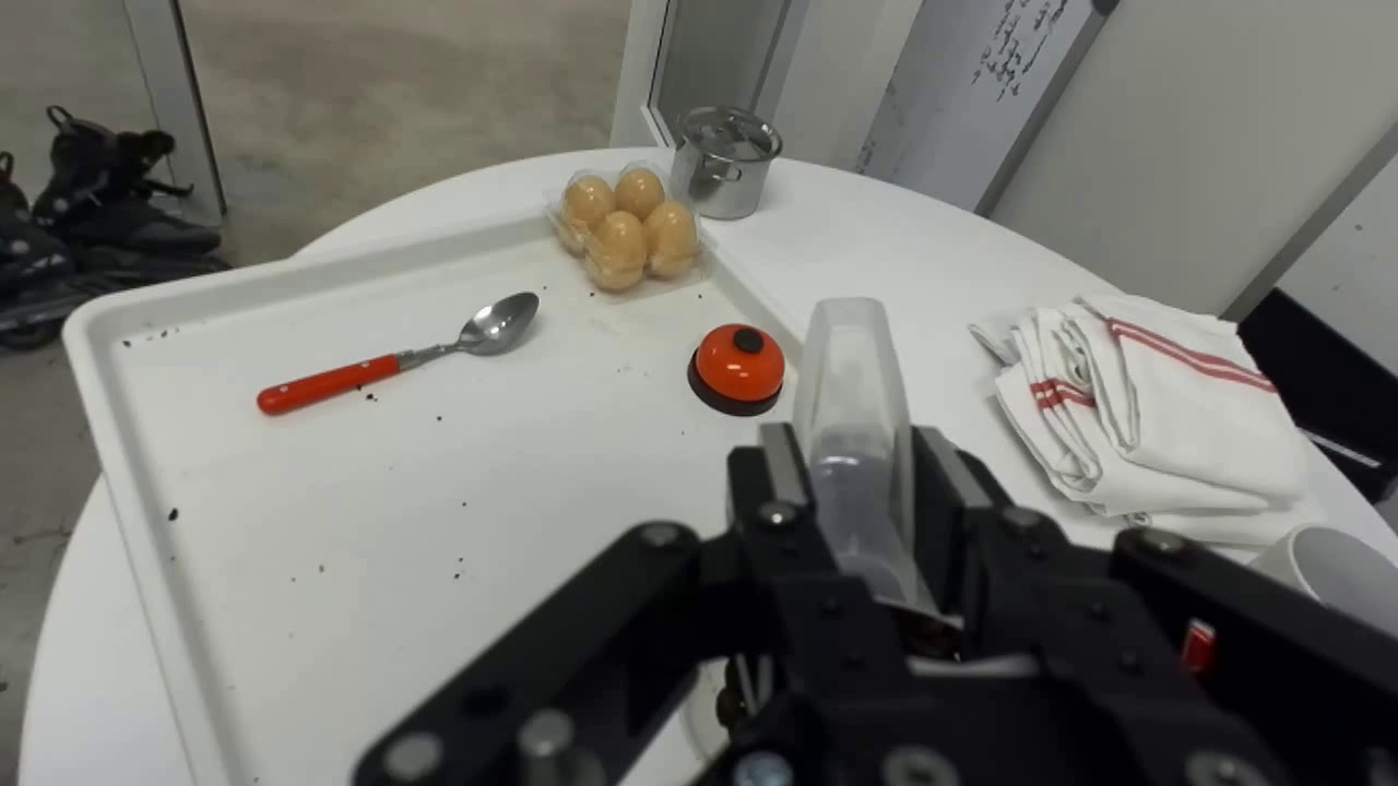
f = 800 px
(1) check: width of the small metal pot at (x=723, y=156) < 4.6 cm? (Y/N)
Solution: N
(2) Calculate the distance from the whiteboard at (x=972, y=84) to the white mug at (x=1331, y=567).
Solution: 90.6 cm
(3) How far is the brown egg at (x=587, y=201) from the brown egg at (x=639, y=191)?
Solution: 4.1 cm
